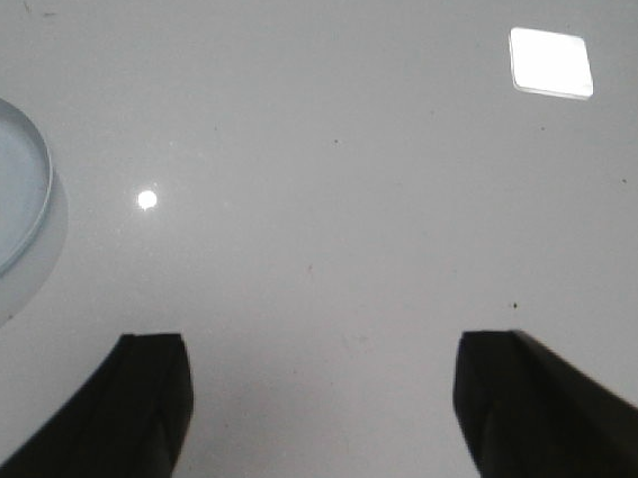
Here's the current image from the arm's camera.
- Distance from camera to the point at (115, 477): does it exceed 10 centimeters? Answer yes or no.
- no
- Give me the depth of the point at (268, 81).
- Depth: 47.4 centimeters.
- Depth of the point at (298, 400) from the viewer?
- The camera is 35.2 centimeters from the point at (298, 400).
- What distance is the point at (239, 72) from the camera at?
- The point at (239, 72) sits about 47.5 centimeters away.
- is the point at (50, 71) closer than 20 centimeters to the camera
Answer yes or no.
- no
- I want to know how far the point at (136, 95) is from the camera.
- Looks like 45.1 centimeters.
